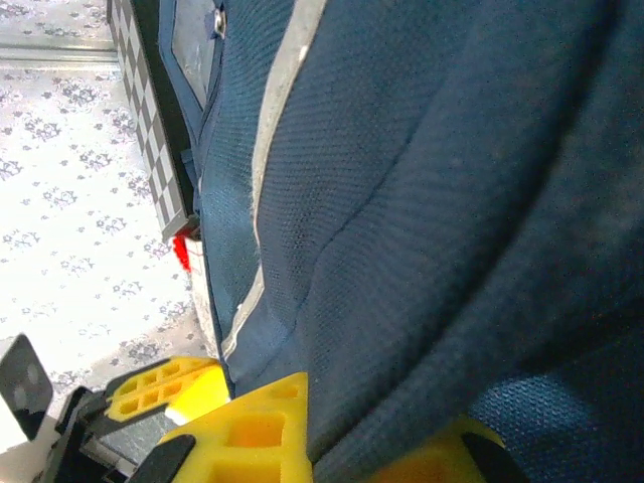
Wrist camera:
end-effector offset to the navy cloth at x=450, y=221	right: 18mm / up: 49mm / back: 14mm
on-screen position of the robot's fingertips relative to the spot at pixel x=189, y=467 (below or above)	above
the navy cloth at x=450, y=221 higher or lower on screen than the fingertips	higher
